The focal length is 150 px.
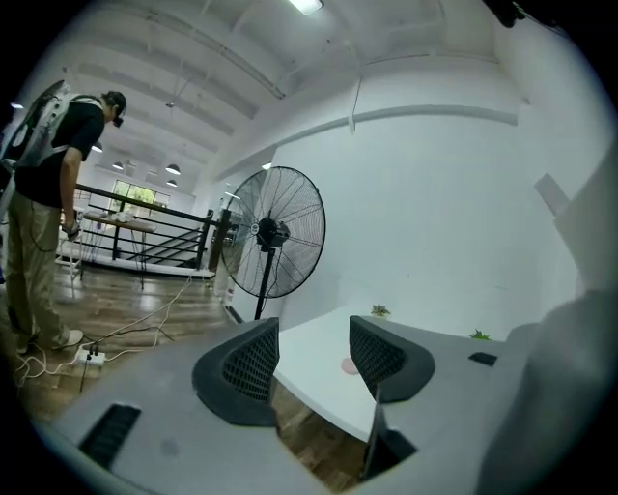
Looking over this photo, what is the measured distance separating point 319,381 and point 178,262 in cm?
352.6

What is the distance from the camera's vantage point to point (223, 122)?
107.02 inches

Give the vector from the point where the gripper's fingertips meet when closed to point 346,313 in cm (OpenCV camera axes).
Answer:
(15.7, 25.7, 53.5)

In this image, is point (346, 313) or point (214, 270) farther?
point (214, 270)

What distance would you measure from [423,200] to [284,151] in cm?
147.6

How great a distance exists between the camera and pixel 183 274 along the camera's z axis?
1.84m

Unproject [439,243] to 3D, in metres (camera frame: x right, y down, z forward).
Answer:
(0.606, -0.023, 0.557)

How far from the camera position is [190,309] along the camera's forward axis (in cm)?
128.7

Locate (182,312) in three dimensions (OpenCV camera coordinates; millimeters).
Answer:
(-1364, 686, 1171)

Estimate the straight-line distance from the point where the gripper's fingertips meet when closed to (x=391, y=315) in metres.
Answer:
0.71

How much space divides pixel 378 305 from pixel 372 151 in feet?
3.10

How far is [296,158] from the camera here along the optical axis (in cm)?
129.4

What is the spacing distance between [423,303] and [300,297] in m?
0.73

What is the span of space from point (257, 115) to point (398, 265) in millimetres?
3703

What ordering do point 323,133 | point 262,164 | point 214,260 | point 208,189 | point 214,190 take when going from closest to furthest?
1. point 323,133
2. point 262,164
3. point 214,260
4. point 214,190
5. point 208,189

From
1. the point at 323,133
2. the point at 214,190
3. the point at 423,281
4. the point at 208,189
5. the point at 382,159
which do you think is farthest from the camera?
the point at 208,189

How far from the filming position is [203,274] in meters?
2.12

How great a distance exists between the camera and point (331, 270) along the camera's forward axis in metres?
0.88

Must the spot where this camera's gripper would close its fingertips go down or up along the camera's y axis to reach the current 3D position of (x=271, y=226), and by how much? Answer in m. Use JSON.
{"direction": "up", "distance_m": 0.174}

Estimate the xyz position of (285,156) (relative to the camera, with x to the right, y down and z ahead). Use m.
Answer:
(-0.280, -0.998, 1.424)

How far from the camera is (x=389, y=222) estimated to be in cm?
72.0

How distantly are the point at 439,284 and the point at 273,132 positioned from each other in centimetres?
232.6

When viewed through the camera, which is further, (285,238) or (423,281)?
(285,238)

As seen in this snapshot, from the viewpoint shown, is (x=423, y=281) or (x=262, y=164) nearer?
(x=423, y=281)

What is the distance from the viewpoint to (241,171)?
8.015 ft

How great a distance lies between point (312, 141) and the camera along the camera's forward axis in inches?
47.55

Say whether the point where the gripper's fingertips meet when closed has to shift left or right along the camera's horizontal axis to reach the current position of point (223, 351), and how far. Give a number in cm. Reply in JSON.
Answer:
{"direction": "left", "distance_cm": 4.6}
